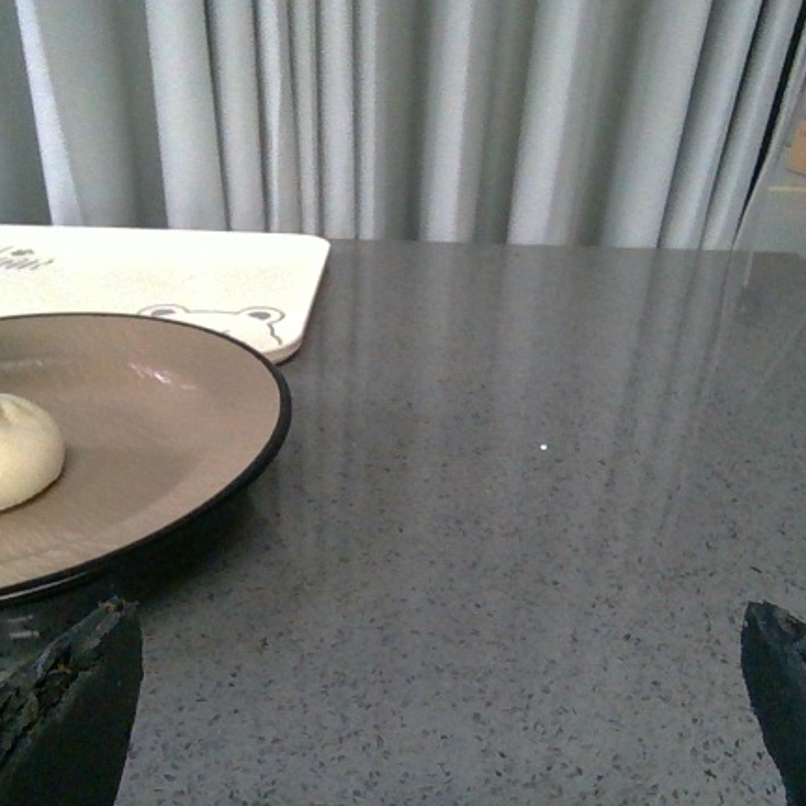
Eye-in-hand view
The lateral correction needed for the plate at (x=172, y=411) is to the left.
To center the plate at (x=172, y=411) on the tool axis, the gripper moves 9.5 centimeters left and 8.1 centimeters down.
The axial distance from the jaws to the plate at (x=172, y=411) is 22.5 centimeters.
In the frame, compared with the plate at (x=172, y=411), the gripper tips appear lower.
